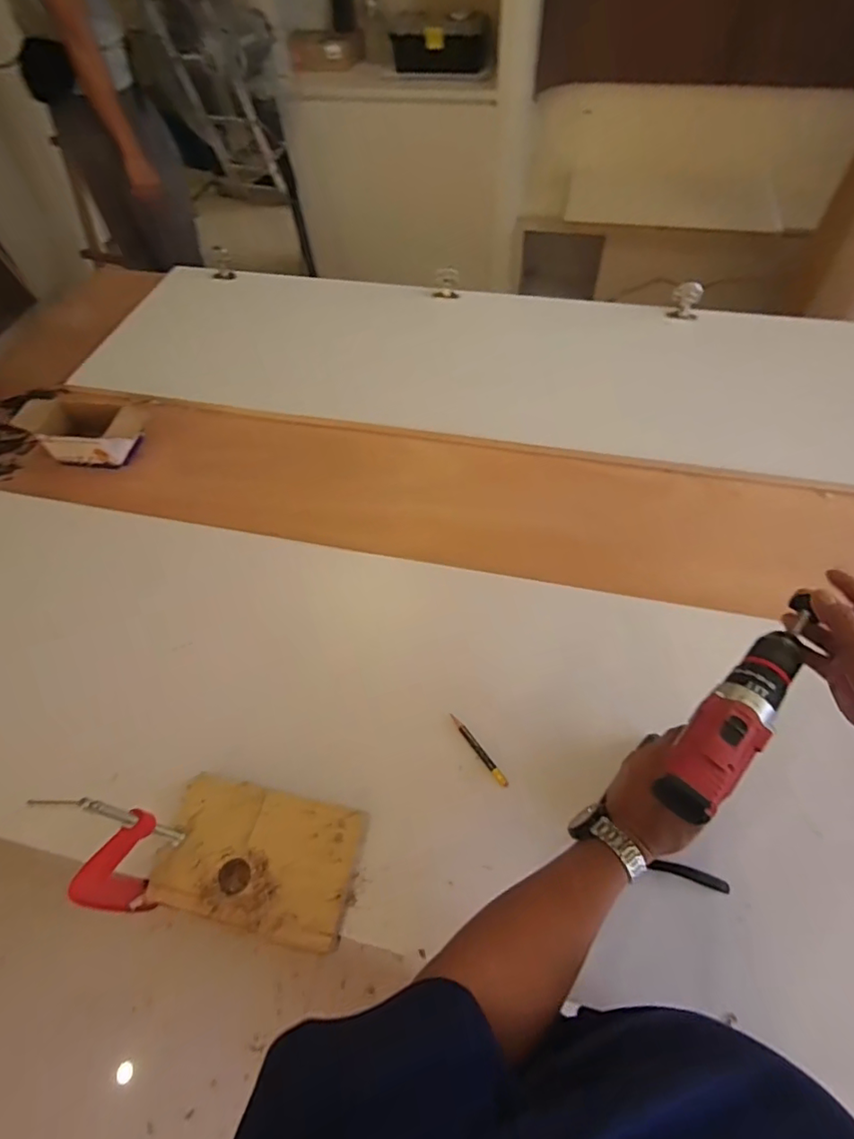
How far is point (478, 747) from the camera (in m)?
0.650
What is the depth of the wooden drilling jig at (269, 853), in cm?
59.1
